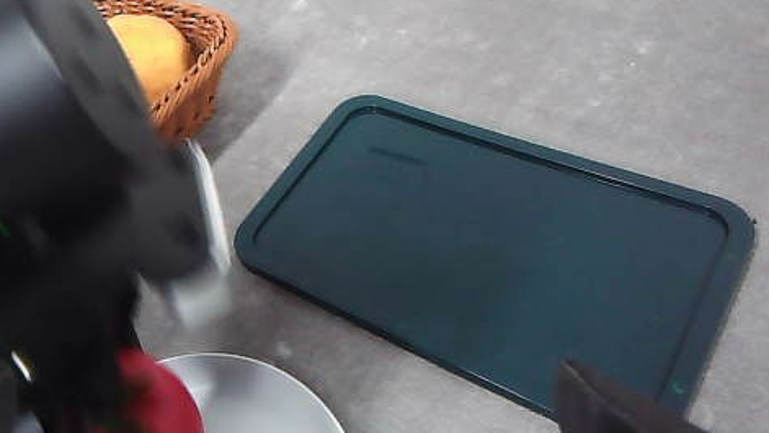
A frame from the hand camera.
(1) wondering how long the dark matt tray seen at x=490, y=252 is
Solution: Around 266 millimeters.
